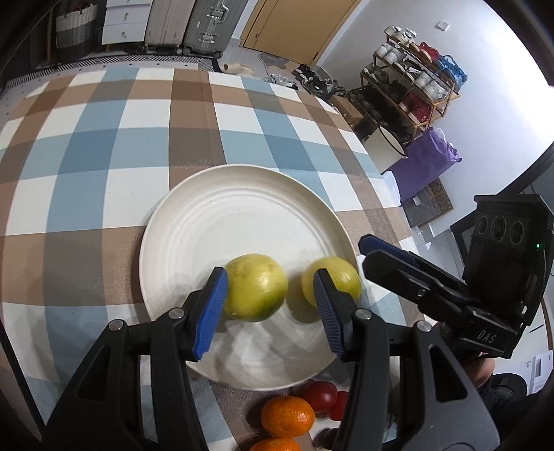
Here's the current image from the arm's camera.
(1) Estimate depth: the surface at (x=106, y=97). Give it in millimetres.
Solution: 194mm
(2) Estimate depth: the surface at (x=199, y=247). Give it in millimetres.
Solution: 167mm
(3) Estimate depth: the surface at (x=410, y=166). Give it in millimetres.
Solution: 1094mm
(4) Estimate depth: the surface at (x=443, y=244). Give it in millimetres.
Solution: 1449mm
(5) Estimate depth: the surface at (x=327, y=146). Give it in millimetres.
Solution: 343mm
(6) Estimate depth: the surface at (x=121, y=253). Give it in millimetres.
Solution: 137mm
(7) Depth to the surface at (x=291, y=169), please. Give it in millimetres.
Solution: 270mm
